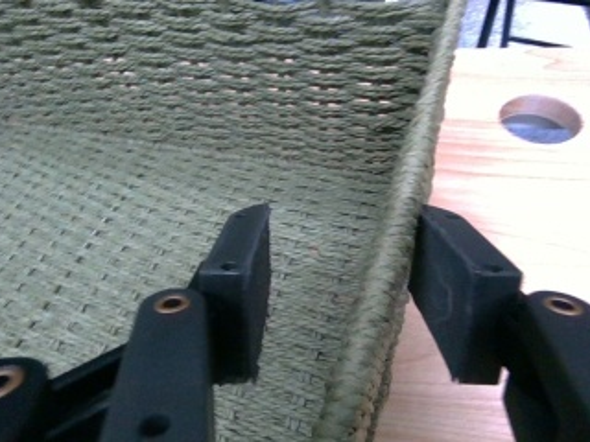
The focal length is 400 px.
Q1. Which is closest to the camera between pixel 329,306 and pixel 489,406?
A1. Pixel 489,406.

Q2. Which is nearer to the camera, would you say: the basket at 96,139 or pixel 552,334?
A2. Pixel 552,334.

Q3. Identify whichever of pixel 142,205 and pixel 406,181 lies farther from the camera.
A3. Pixel 142,205.

